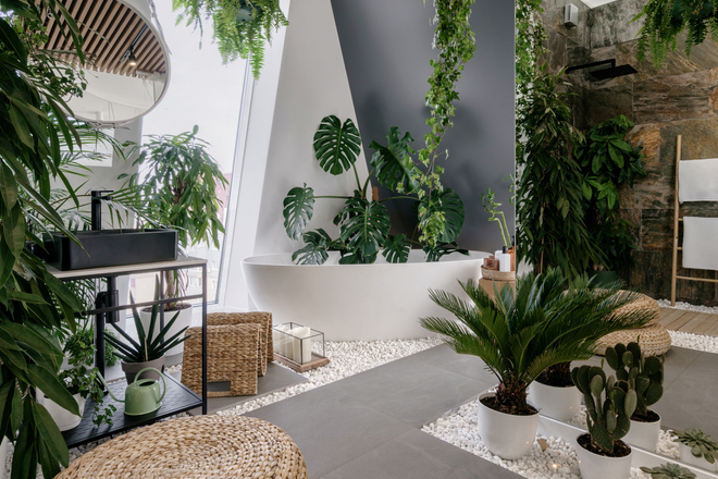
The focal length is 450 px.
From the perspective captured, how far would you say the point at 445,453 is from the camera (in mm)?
1806

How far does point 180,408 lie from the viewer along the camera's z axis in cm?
191

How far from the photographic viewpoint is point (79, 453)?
1.89 metres

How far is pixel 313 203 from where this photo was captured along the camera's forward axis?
168 inches

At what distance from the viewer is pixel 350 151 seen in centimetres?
420

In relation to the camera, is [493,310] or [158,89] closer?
[493,310]

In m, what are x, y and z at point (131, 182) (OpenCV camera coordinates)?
(-1.51, -0.38, 2.98)

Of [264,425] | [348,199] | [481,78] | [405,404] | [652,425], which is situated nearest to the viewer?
[264,425]

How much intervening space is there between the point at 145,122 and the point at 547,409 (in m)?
3.50

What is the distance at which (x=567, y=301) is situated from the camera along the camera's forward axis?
1.79 meters

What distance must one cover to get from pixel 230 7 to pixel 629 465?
8.89 ft

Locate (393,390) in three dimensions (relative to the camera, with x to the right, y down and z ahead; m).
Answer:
(0.19, 0.82, 2.44)

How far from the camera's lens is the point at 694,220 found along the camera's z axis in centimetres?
163

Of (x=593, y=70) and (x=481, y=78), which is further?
(x=481, y=78)

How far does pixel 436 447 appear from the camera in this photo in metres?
1.85

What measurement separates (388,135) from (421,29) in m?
0.91

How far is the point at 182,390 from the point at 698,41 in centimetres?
252

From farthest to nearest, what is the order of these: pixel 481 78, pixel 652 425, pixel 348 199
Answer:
1. pixel 348 199
2. pixel 481 78
3. pixel 652 425

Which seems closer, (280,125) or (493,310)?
(493,310)

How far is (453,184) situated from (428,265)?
1.21m

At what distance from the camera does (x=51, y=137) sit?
1.18 meters

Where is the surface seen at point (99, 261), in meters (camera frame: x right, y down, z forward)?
(-0.99, 0.08, 1.72)

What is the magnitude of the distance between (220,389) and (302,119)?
8.57 feet
